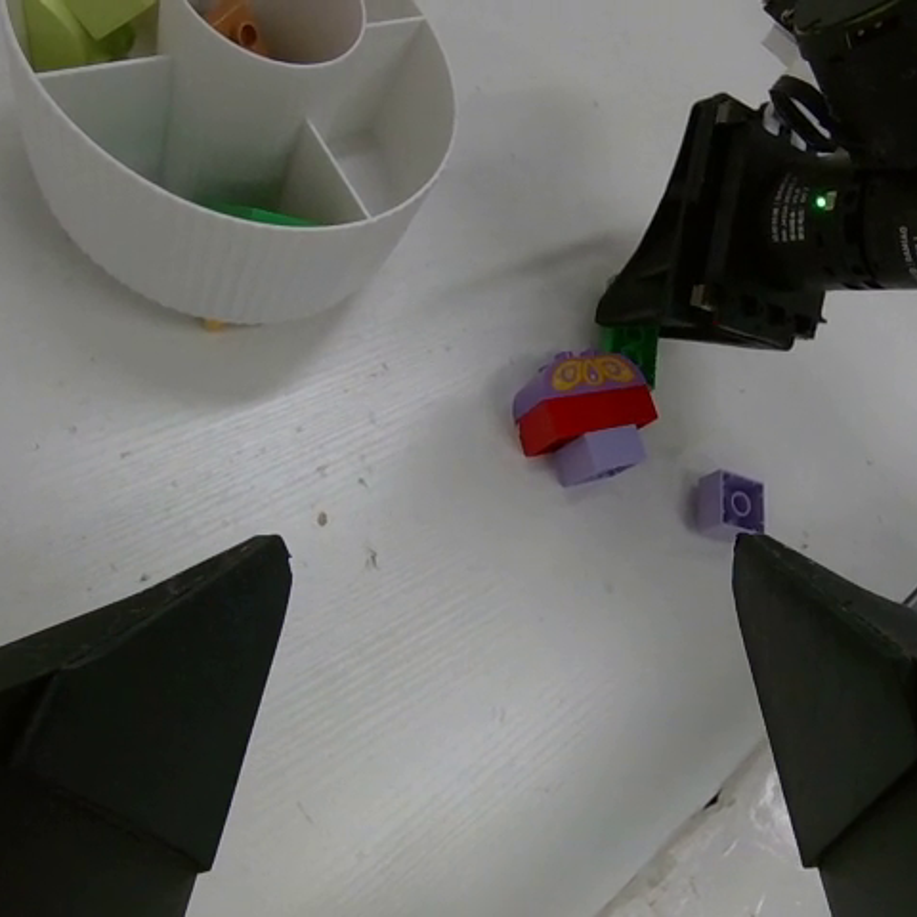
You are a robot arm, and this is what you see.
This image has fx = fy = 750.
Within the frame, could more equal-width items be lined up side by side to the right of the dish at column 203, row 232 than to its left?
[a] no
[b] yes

b

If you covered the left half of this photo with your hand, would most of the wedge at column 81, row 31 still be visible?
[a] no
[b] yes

a

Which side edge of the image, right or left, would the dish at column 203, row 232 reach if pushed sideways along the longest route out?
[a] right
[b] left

a

